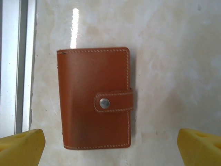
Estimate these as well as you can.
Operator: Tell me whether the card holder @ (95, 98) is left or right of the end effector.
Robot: left
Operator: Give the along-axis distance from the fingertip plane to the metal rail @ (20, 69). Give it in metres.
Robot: about 0.08 m
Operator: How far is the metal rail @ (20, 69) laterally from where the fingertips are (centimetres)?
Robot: left by 10 cm
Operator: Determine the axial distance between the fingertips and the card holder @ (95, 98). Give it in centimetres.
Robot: about 4 cm
